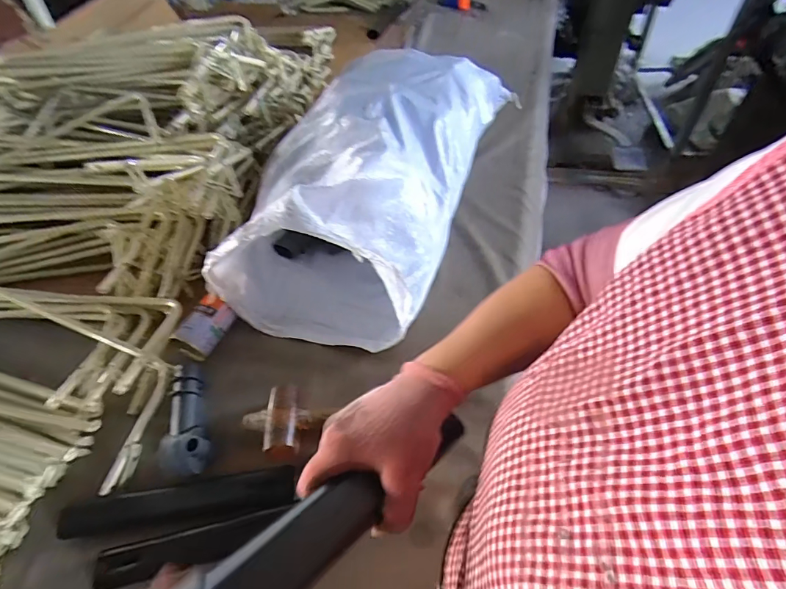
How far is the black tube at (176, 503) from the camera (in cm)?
61.4
